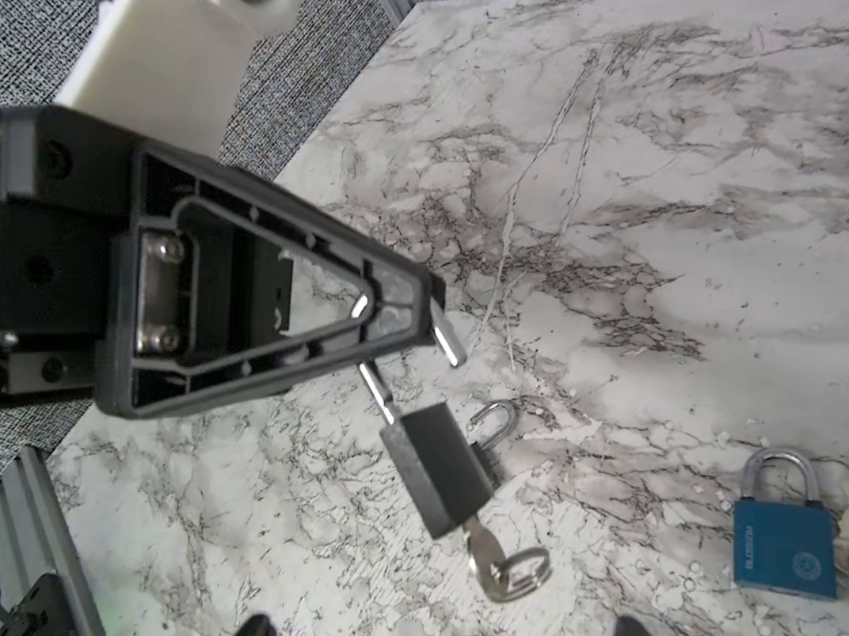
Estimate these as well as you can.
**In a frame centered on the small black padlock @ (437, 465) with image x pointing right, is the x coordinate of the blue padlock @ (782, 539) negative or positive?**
Positive.

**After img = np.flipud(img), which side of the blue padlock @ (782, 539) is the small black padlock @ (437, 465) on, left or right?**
Left.

